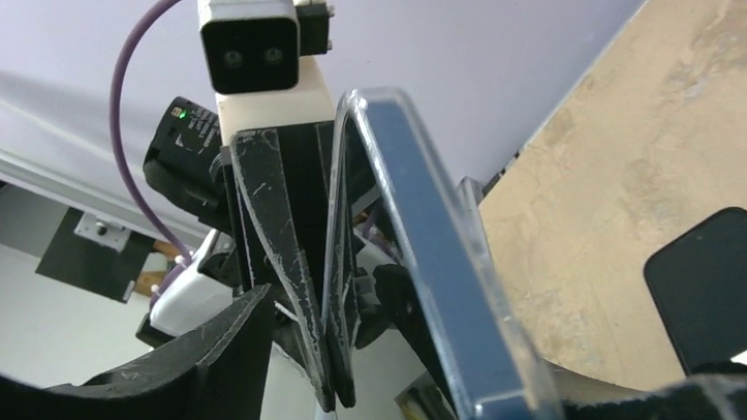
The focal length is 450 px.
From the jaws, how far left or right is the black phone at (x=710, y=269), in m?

0.24 metres to the right, roughly.

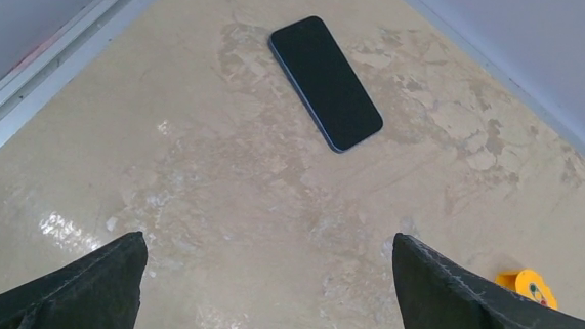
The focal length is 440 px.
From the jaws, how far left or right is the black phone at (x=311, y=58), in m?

0.03 metres to the right, roughly.

